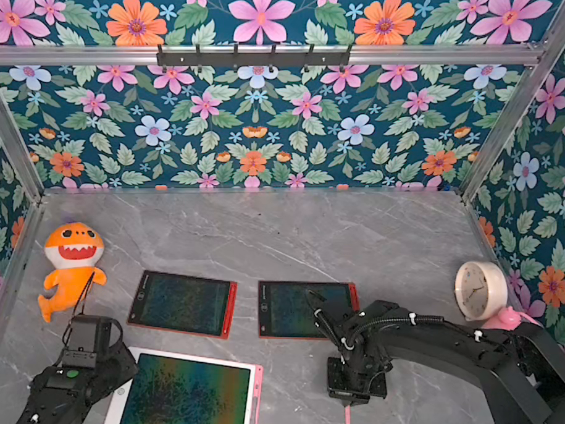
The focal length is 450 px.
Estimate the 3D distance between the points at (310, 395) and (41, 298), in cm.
59.9
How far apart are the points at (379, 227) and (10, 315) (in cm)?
90.5
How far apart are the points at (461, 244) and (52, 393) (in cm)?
97.9
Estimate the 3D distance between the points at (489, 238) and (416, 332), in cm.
73.2
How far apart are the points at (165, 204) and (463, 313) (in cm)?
76.0
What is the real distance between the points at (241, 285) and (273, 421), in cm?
30.6
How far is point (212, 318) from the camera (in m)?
0.992
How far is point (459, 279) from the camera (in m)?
1.006
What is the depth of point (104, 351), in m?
0.704
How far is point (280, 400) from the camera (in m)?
0.877
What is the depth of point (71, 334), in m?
0.681
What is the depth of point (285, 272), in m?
1.073
